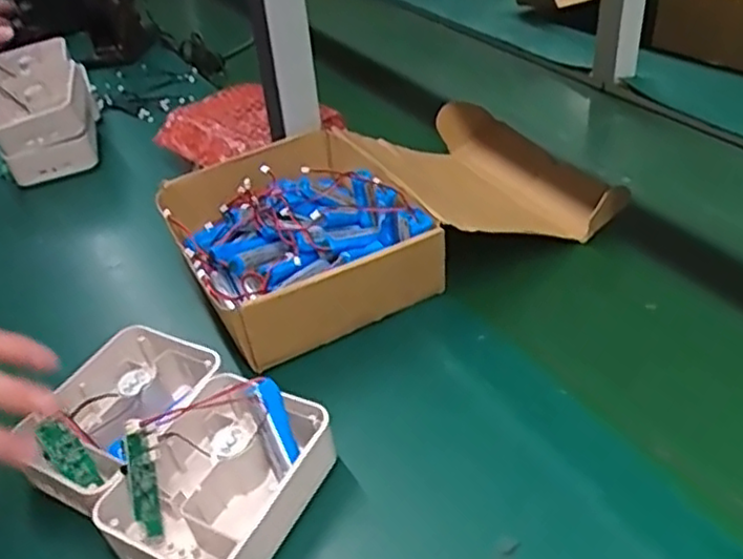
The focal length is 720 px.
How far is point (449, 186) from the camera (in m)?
0.624
